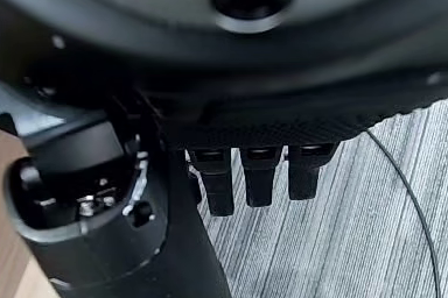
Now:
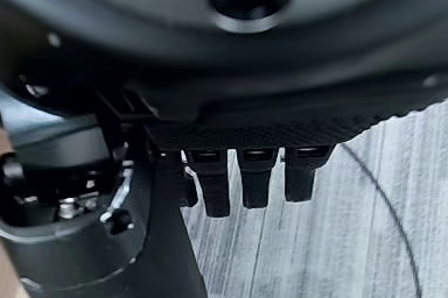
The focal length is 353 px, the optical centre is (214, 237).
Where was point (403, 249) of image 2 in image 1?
[427, 257]
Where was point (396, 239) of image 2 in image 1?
[421, 246]
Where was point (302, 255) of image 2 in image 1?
[323, 251]
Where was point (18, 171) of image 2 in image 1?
on the gripper
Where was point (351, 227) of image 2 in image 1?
[377, 229]
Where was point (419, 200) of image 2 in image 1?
out of view
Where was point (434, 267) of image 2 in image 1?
out of view
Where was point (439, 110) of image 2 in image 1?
out of view
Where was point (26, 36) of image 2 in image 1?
on the gripper
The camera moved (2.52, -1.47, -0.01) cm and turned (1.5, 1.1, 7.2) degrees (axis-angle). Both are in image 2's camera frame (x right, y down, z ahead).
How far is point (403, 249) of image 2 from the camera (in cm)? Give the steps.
Match in image 1: (427, 257)
Lens distortion: small
With the camera's turn undone = (427, 257) rotated by (-1.5, -1.1, -7.2) degrees = (419, 240)
Parallax in x = 419 - 403 = 16 px
Pixels from centre = 419 - 214 = 205 px
Depth = (focal length * move right - pixels from centre * move ahead) / parallax = (353 * 2.52 - 205 * (-0.01)) / 16 = (889.56 - (-2.05)) / 16 = 891.61 / 16 = 55.7 cm
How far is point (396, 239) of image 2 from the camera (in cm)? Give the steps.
Match in image 1: (421, 246)
Lens distortion: small
With the camera's turn undone = (421, 246) rotated by (-1.5, -1.1, -7.2) degrees = (412, 230)
Parallax in x = 412 - 396 = 16 px
Pixels from centre = 412 - 214 = 198 px
Depth = (focal length * move right - pixels from centre * move ahead) / parallax = (353 * 2.52 - 198 * (-0.01)) / 16 = (889.56 - (-1.98)) / 16 = 891.54 / 16 = 55.7 cm
